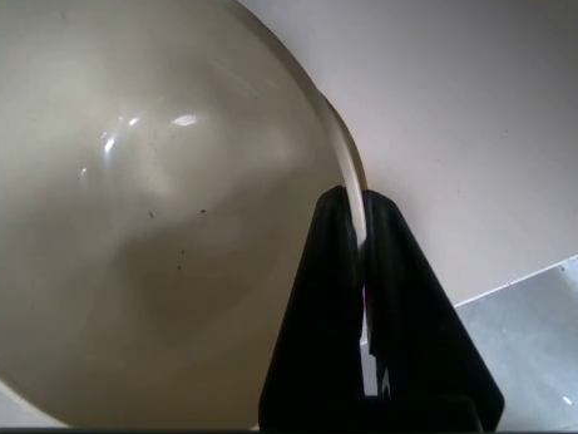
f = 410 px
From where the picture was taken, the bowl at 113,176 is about 189 mm away.
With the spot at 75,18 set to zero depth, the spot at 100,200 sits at 44 mm.
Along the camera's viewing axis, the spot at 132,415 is 160 mm out.
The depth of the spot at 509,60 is 182 mm.
